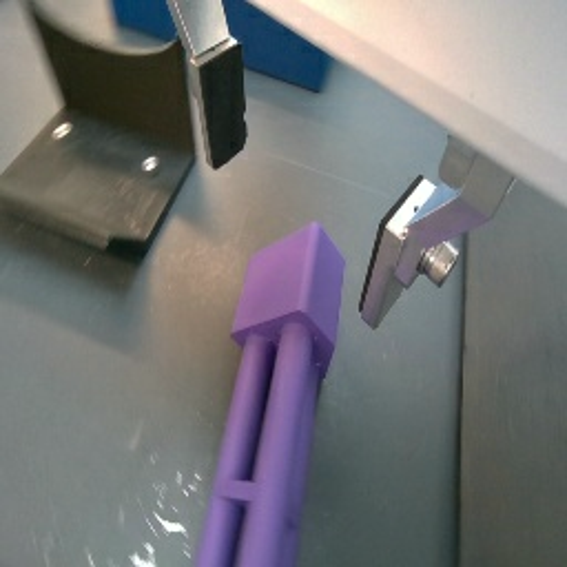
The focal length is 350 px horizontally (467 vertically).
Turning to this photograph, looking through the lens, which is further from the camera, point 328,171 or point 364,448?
point 328,171

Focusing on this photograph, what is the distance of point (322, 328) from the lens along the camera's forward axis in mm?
161

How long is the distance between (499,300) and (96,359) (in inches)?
9.27

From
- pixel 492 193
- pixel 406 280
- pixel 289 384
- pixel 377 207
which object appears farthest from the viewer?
pixel 377 207

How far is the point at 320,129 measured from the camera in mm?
301

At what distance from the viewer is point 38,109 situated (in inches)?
11.41

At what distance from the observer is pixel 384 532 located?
0.17 m

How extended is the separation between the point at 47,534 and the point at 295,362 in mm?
129

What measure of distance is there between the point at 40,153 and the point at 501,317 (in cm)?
32.3

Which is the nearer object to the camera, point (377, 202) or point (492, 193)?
point (492, 193)

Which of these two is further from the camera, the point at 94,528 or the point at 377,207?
the point at 377,207

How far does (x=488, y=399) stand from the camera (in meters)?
0.18

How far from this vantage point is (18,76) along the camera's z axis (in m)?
0.31

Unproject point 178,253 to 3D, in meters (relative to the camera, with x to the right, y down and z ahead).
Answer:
(-0.066, -0.015, 0.232)

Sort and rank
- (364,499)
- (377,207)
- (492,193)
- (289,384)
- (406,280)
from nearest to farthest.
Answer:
(492,193)
(406,280)
(289,384)
(364,499)
(377,207)

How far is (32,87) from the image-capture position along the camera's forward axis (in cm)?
30.2

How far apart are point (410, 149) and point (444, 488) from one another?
0.21m

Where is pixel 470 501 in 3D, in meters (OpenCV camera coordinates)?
(0.092, 0.078, 0.163)

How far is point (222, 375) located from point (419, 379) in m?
0.12

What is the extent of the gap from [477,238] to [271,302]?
159 mm

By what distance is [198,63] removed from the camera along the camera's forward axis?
5.11 inches

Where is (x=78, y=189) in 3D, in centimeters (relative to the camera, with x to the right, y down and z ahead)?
(-14.1, -5.0, 24.3)

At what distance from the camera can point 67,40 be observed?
24.0 centimetres
